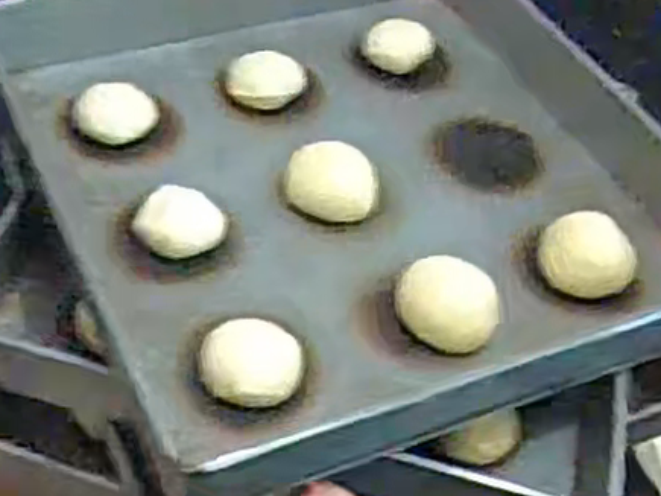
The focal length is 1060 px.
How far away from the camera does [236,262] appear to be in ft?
2.371

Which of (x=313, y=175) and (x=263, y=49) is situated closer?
(x=313, y=175)

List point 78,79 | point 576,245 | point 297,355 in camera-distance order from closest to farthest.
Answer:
point 297,355 → point 576,245 → point 78,79

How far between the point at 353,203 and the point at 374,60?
0.592ft

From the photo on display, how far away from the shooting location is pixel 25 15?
0.753 metres

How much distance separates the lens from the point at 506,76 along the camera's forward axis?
2.927ft

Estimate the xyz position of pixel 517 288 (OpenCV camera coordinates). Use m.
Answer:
(0.124, 0.027, 0.722)

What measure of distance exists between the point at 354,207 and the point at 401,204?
1.62 inches

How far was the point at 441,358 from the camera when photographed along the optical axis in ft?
2.203

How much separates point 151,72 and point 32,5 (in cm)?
9.9

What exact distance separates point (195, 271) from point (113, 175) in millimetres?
97

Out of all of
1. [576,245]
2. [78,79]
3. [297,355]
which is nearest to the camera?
[297,355]

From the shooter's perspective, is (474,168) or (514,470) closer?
(514,470)

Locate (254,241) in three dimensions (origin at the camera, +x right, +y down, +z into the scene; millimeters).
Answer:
(-53, -5, 740)

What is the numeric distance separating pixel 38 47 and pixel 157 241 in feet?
0.614

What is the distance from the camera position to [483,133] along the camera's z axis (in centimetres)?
80.2

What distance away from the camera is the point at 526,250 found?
0.734 meters

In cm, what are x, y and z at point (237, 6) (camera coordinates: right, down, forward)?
(-7.3, -18.9, 83.0)

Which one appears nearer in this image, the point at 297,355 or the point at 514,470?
the point at 297,355

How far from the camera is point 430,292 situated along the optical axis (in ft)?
2.168

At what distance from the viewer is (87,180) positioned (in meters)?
0.729

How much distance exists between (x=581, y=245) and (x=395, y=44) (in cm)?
24.7

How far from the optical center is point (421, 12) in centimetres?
91.0
